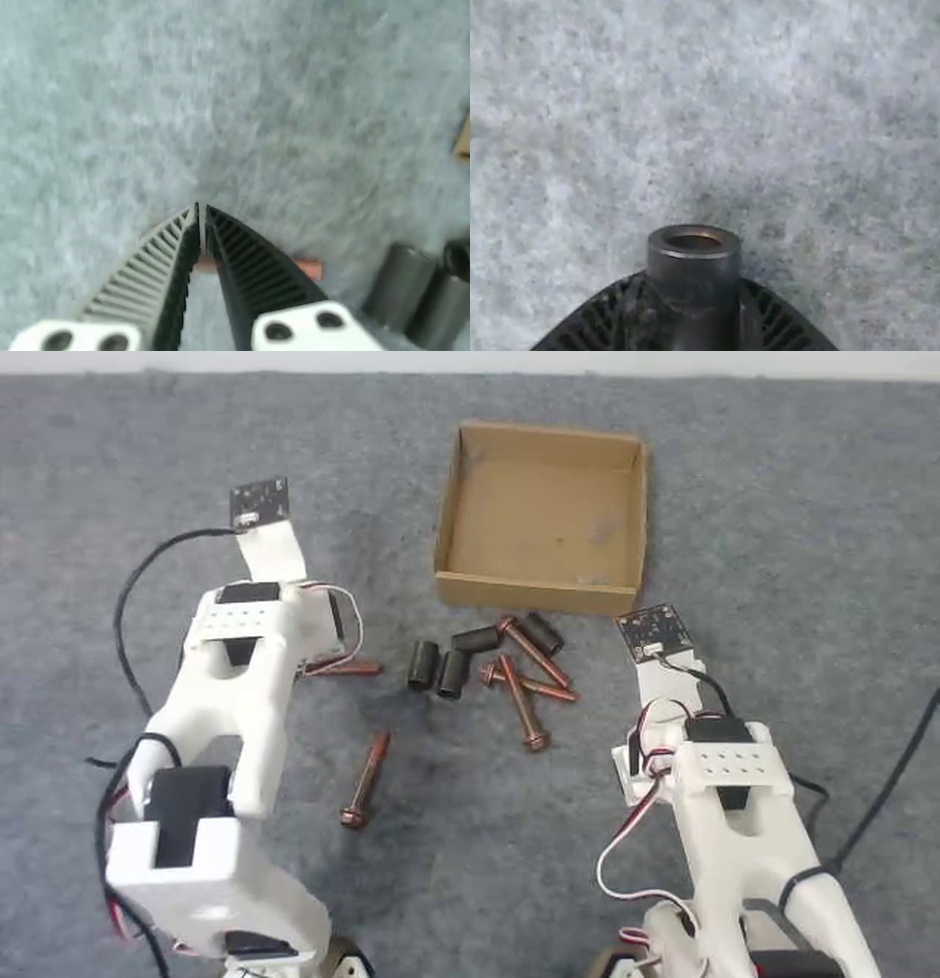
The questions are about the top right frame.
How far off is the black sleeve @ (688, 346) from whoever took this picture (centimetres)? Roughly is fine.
11 cm.
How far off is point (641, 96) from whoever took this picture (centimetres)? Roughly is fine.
12 cm.
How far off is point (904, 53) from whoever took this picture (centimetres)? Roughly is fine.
12 cm.
